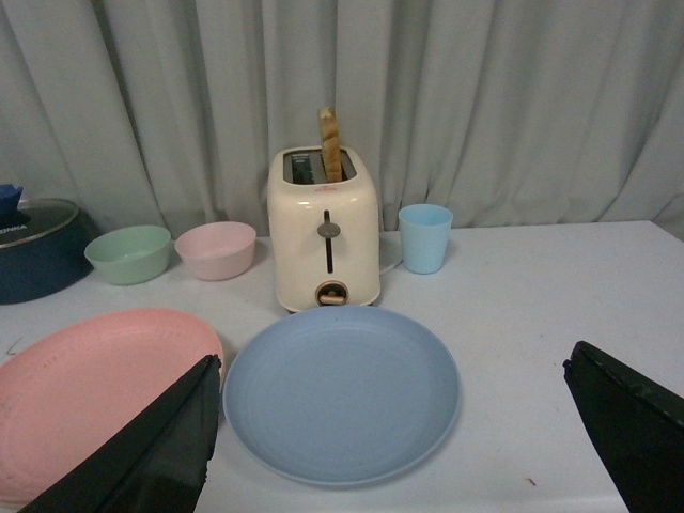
From the camera, the point at (583, 190) is more distant than the point at (133, 492) by 66.2 cm.
From the look of it, the point at (513, 93) is 62.6 cm from the camera.
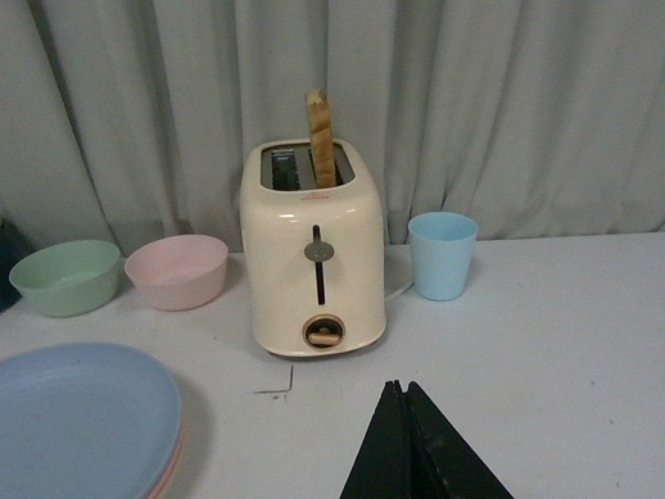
From the camera, the point at (173, 25) is more distant than the point at (68, 398) by 9.0 cm.
From the look of it, the point at (34, 173) is 62.8 cm from the camera.
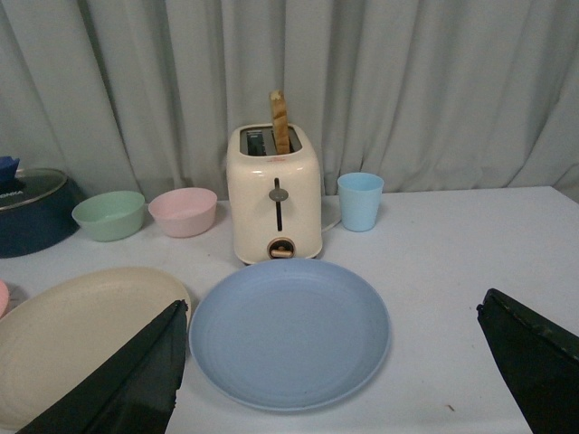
From the camera, the point at (539, 54) is more distant than the point at (227, 281) by 14.2 cm.
From the look of it, the point at (127, 275) is 51.3 cm from the camera.
